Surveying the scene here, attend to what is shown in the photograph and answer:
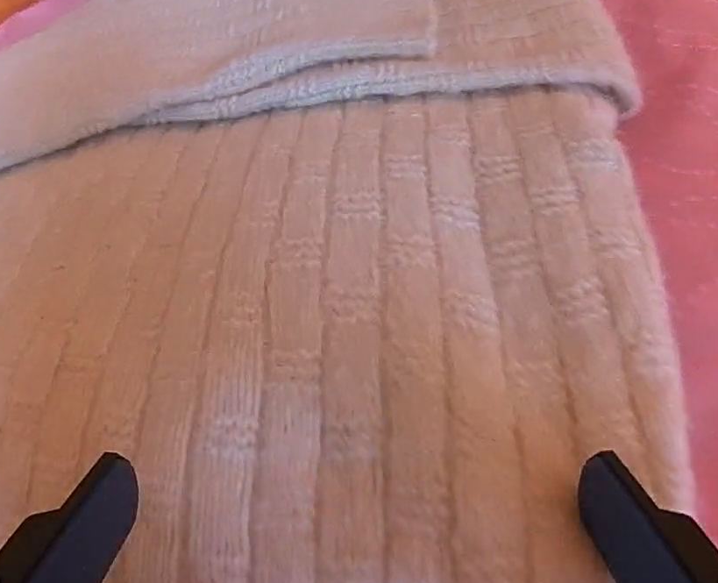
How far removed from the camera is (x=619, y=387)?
0.390ft

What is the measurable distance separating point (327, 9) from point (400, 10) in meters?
0.035

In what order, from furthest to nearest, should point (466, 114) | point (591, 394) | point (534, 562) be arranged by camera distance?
point (466, 114), point (591, 394), point (534, 562)

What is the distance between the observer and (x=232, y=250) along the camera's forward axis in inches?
6.50

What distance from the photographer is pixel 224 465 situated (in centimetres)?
12.4

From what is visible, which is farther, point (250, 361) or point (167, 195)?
point (167, 195)

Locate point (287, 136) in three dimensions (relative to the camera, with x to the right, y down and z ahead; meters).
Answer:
(-0.027, -0.059, 0.197)

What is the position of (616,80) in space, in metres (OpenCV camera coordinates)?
(0.102, -0.084, 0.186)

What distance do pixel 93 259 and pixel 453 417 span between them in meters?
0.134

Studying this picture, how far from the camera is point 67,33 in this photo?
27.1 cm

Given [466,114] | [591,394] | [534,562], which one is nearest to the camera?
[534,562]

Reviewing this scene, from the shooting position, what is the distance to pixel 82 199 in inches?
7.86

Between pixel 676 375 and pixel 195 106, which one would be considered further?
pixel 195 106

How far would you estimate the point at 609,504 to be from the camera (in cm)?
9.1

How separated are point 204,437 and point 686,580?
11.1cm

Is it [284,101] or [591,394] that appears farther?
[284,101]

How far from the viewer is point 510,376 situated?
0.415ft

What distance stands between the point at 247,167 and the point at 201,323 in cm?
6.7

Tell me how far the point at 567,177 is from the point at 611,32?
0.099 m

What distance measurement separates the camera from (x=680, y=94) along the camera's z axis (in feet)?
0.688

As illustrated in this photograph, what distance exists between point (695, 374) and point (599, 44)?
144mm

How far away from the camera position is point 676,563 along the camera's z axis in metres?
0.067

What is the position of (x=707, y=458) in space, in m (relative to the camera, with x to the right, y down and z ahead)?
(0.091, 0.043, 0.115)
